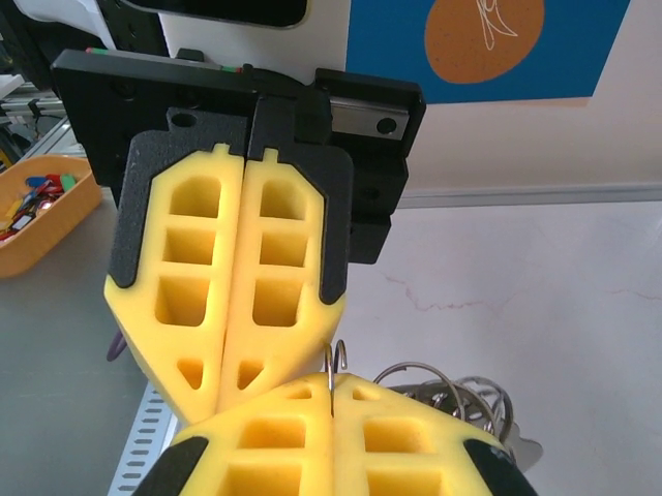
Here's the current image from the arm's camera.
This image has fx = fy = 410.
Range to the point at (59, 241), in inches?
25.5in

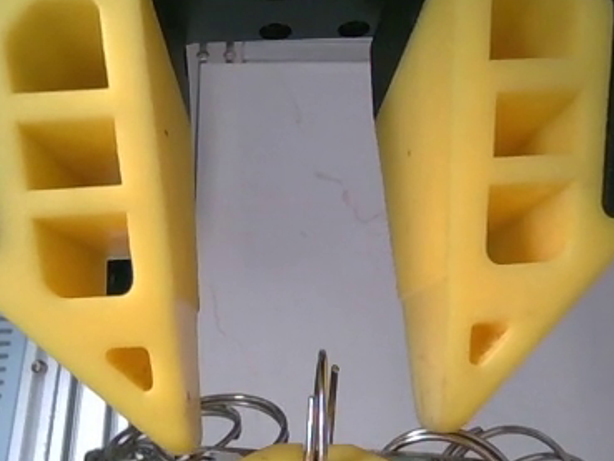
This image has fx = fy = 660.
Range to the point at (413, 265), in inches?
3.9in

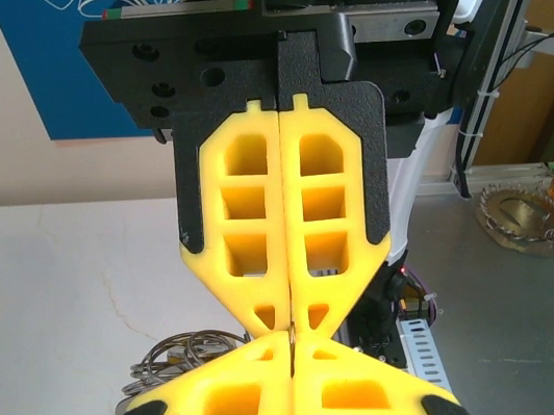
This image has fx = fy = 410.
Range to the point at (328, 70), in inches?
4.0in

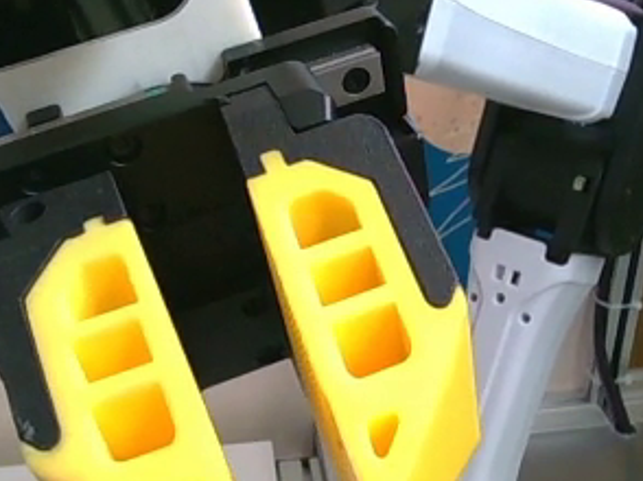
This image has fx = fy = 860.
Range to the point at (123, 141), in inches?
6.3in

